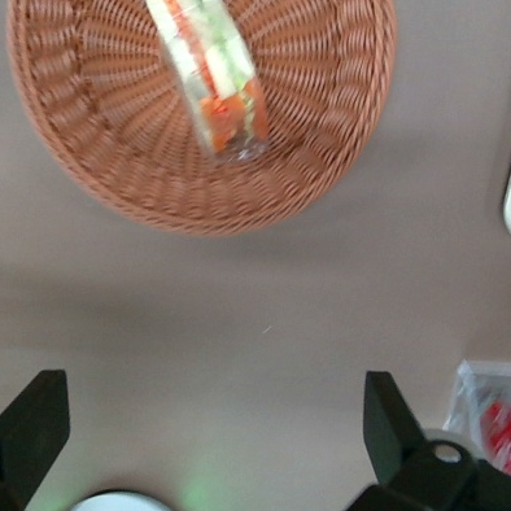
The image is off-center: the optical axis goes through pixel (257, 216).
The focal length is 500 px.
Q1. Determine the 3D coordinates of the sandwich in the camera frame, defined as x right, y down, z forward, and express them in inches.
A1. -1.3, -3.6, 12.8

